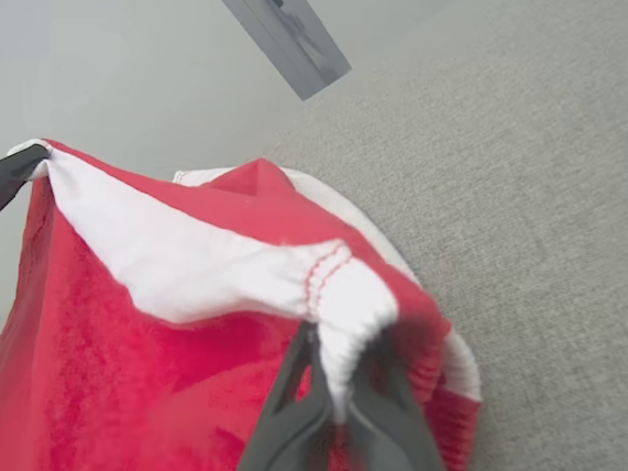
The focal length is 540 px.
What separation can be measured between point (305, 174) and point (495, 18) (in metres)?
0.121

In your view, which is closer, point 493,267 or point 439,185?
point 493,267

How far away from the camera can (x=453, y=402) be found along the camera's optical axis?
12.4 cm

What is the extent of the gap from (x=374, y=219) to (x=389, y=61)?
0.465 feet

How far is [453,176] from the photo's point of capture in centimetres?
19.3

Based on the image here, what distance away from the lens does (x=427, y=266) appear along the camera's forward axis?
0.557 feet

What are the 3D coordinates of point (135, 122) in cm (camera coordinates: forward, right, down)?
(65.6, -21.0, -13.2)

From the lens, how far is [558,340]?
12.7 centimetres

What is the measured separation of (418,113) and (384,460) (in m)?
0.196

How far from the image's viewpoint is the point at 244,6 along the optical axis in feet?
1.890

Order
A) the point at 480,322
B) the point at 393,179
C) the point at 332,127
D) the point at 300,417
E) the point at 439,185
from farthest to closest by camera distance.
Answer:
the point at 332,127, the point at 393,179, the point at 439,185, the point at 480,322, the point at 300,417

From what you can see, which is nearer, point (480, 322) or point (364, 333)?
point (364, 333)

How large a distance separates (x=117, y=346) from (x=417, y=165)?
0.130 m

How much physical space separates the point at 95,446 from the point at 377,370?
129 mm

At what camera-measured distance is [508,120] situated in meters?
0.196

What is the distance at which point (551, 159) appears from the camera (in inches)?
6.67

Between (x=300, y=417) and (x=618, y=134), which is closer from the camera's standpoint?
(x=300, y=417)

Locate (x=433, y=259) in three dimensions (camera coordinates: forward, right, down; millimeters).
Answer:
(170, 38, 8)

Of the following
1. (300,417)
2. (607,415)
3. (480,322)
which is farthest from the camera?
(480,322)

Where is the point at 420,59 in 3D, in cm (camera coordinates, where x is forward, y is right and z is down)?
(28.3, 5.4, -8.9)

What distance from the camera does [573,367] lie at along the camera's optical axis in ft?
0.394

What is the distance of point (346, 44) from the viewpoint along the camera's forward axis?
1.971 ft

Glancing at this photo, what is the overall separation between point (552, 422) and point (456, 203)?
0.086 metres
